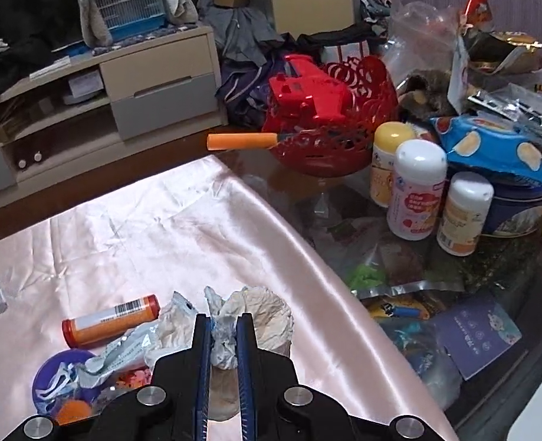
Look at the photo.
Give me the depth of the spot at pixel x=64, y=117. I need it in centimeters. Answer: 127 centimeters
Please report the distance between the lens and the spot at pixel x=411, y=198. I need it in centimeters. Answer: 36 centimeters
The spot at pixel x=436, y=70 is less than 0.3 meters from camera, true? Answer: No
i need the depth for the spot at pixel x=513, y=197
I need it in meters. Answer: 0.35 meters
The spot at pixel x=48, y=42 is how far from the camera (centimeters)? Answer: 129 centimeters
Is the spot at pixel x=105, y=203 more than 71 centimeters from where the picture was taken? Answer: No
